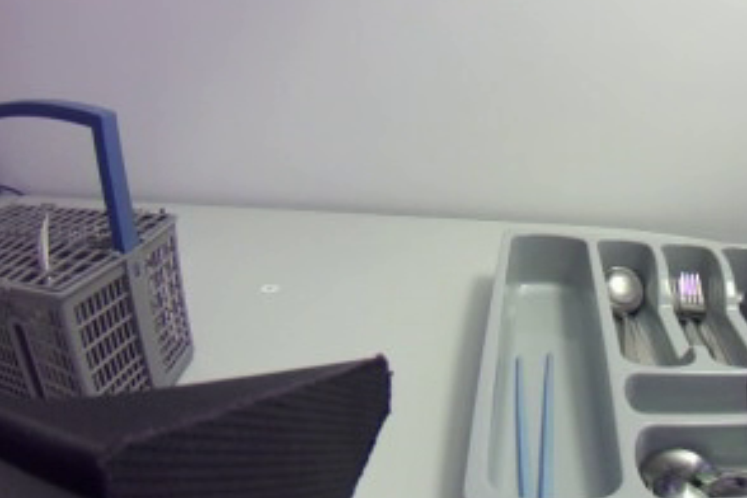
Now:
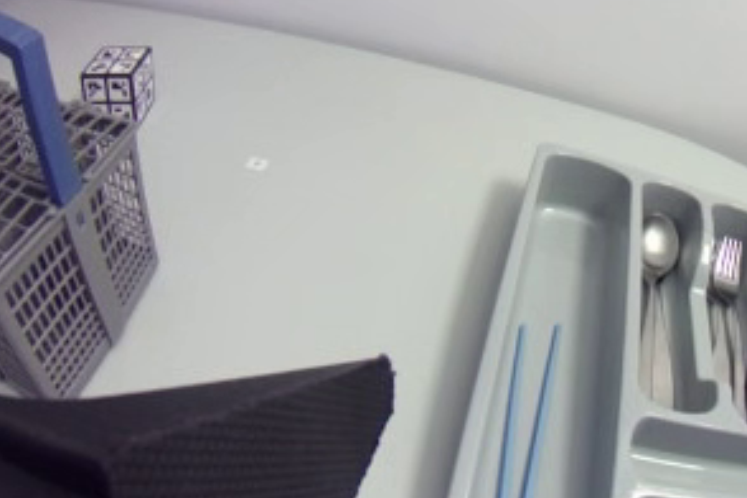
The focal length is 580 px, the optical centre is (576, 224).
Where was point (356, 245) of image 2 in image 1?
[365, 328]
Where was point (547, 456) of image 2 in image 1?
[557, 437]
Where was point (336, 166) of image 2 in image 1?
[338, 284]
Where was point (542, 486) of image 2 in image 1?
[557, 458]
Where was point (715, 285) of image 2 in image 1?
[682, 307]
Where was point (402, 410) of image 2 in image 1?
[422, 423]
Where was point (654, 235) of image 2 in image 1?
[617, 281]
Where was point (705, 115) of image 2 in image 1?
[648, 206]
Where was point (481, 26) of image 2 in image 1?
[440, 173]
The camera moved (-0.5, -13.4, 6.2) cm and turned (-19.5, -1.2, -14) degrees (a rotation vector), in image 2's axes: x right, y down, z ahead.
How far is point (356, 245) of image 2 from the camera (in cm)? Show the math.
Same point in image 1: (365, 328)
Lens distortion: too large to triangulate
Depth by eye ≈ 41.7 cm
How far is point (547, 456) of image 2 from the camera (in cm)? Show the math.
Same point in image 1: (557, 437)
Lens distortion: too large to triangulate
Depth by eye ≈ 33.2 cm
